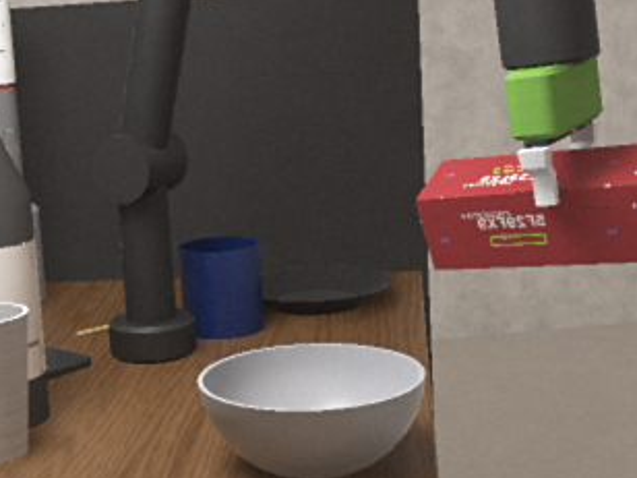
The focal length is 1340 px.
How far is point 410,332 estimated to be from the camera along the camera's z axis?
1300 mm

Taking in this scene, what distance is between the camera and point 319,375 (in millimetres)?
1028

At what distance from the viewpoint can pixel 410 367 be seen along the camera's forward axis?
3.213 ft

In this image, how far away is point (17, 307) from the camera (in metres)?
1.005

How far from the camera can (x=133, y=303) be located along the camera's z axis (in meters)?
1.232

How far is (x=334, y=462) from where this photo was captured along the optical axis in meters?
0.900

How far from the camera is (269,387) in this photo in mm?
1019
